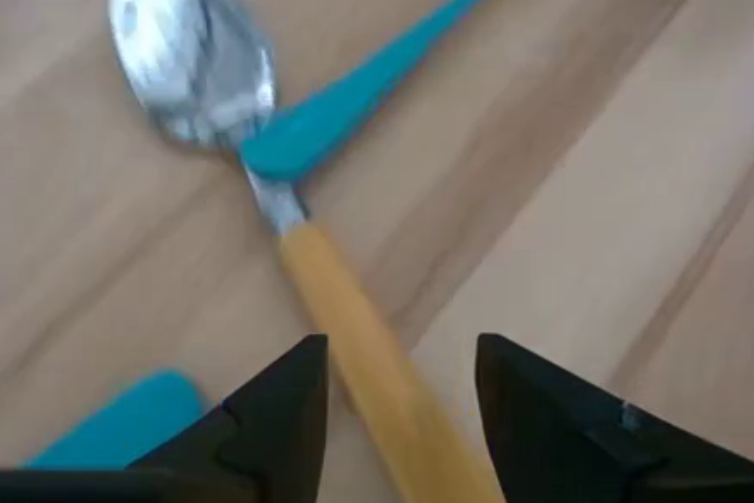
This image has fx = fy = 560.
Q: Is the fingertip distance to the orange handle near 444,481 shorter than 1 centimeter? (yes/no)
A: No.
